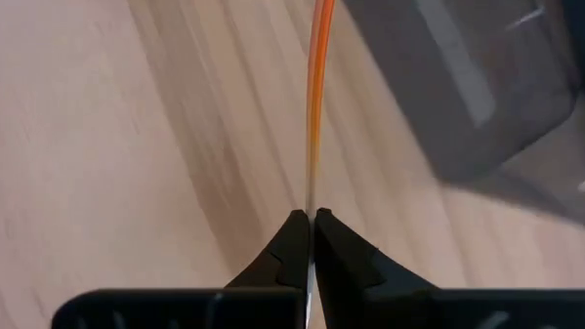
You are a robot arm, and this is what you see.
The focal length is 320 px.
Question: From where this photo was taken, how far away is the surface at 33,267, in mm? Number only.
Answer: 162

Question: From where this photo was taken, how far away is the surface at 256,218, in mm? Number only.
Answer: 187

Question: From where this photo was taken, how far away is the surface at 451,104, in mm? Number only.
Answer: 212

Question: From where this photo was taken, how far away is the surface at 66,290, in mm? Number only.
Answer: 166

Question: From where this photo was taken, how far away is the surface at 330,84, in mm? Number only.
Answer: 195

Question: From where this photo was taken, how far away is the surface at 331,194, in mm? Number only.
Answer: 197

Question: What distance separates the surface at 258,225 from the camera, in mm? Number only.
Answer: 187

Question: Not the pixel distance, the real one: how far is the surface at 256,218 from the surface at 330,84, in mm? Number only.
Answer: 93

